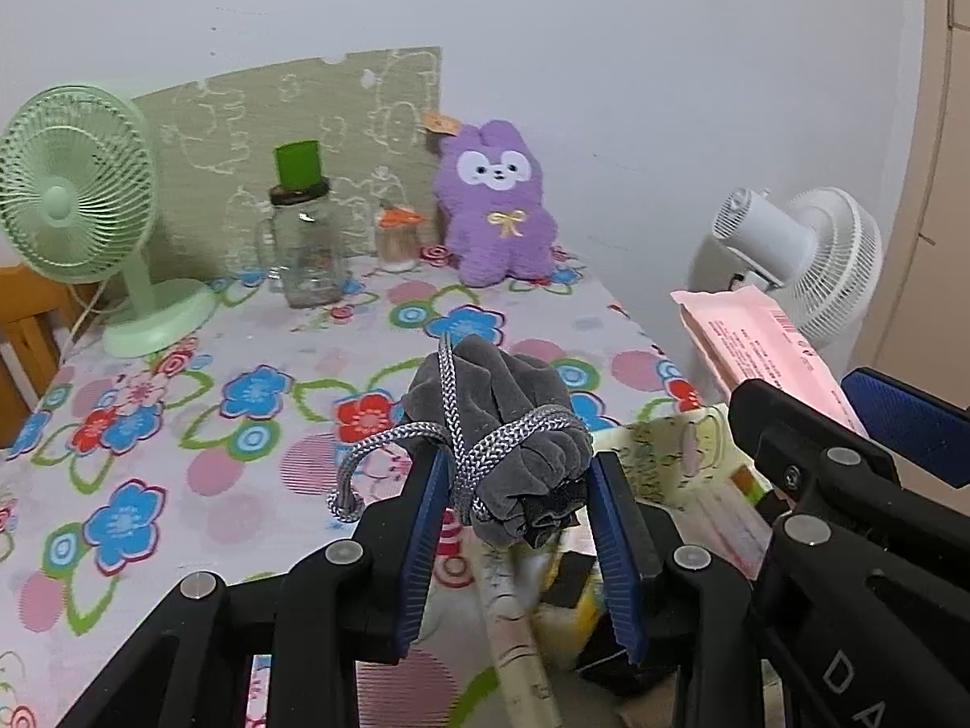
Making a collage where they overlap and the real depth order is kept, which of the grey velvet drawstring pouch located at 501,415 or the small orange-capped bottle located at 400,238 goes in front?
the grey velvet drawstring pouch
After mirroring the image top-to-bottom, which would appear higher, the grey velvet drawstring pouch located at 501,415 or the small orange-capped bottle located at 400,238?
the grey velvet drawstring pouch
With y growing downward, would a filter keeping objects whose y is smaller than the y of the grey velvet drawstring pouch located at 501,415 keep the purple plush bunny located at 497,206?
yes
